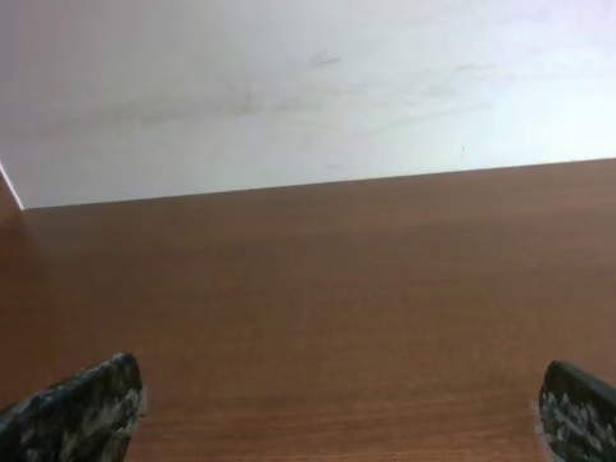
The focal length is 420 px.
1. How far away does the spot at pixel <390, 121> sit from the point where this was shot?
A. 365 millimeters B. 577 millimeters C. 146 millimeters D. 231 millimeters
B
2. How far away does the spot at pixel <485, 198> sit from the point where this was shot?
A. 513 millimeters B. 268 millimeters
A
3. How far away does the spot at pixel <422, 125> sit from the point where this was shot?
A. 574 millimeters B. 938 millimeters C. 215 millimeters D. 351 millimeters
A
4. How far away does the spot at pixel <213, 175> sit from the point where this was shot?
A. 650 millimeters B. 379 millimeters
A
5. How far away does the spot at pixel <475, 284> sit from the point where this was shot?
A. 374 millimeters B. 591 millimeters
A
